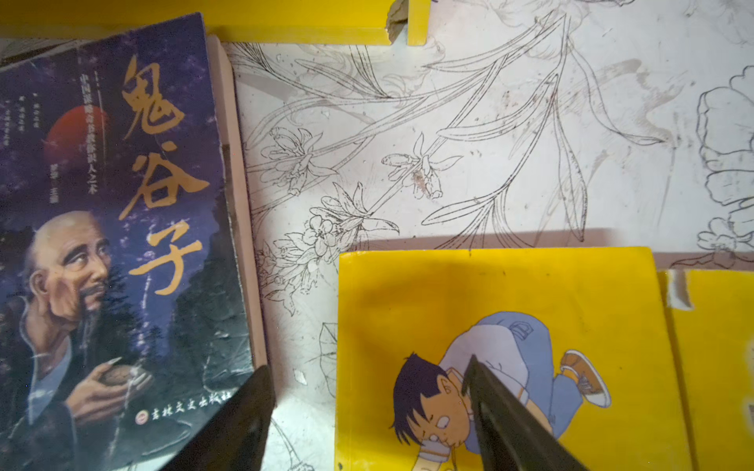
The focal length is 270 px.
the worn portrait book located at (556, 316) target offset from the jaw tips: 8.6 centimeters right, then 0.0 centimeters up, then 2.8 centimeters forward
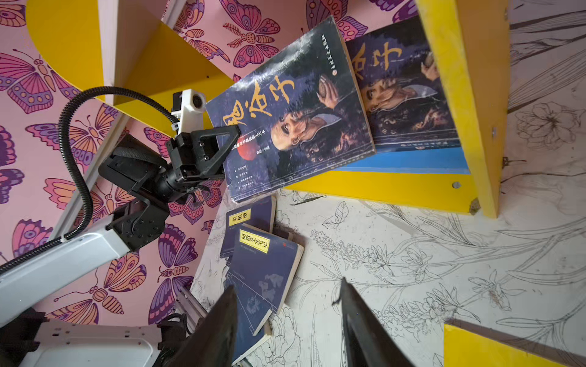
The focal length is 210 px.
the worn portrait book located at (294, 106) target offset from the jaw tips: 1.1 centimeters right, then 4.8 centimeters up, then 20.1 centimeters forward
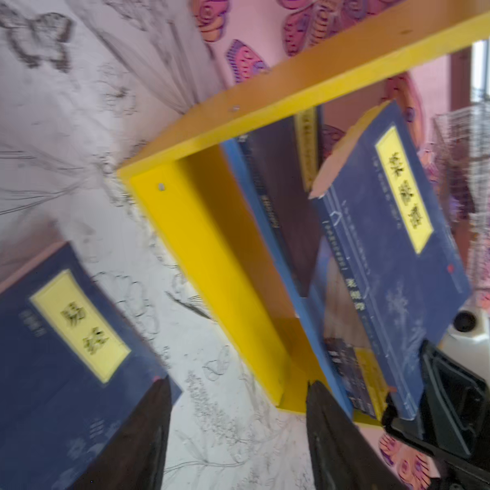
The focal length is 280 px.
the navy book located at (385, 228) target offset from the jaw tips: 10.5 centimeters right, then 0.8 centimeters up, then 11.1 centimeters forward
